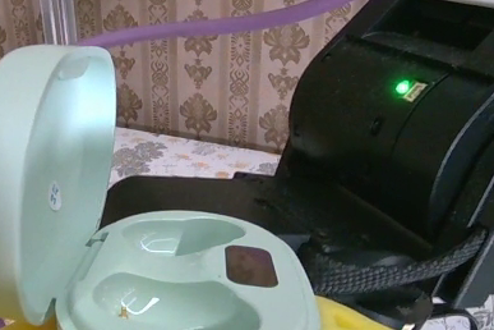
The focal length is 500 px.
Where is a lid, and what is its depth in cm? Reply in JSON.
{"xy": [56, 132], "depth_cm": 8.8}
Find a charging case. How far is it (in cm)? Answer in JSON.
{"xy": [184, 311], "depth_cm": 7.5}
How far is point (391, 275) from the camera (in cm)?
13.9
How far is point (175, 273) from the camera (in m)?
0.08
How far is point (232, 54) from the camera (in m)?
0.78
